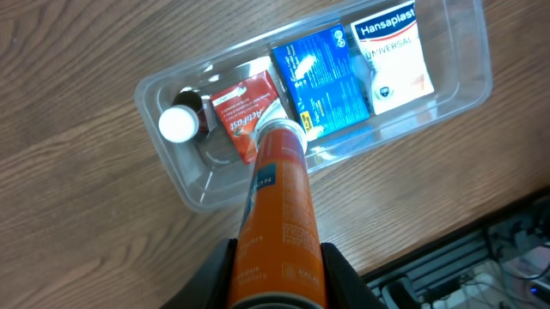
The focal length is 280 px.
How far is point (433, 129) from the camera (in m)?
0.382
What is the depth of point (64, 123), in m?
0.324
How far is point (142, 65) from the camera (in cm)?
32.0
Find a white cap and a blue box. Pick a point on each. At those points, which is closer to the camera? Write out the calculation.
White cap: at (178, 121), depth: about 22.6 cm
Blue box: at (314, 61), depth: about 30.7 cm
Depths: 22.6 < 30.7
Closer to the camera: white cap
